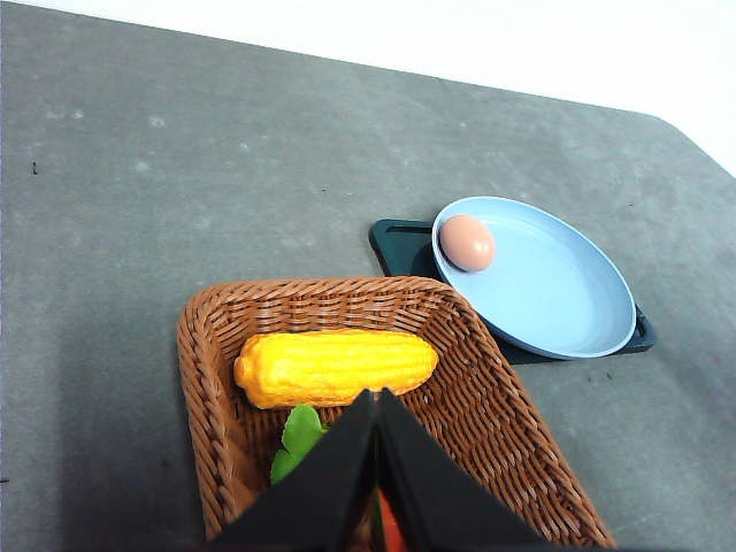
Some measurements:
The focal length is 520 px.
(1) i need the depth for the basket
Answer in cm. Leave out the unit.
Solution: 34
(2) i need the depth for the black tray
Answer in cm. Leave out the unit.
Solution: 50
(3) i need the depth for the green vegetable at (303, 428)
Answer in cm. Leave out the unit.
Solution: 26
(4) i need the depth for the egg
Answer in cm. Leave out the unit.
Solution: 47
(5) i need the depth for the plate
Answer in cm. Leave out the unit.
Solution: 52
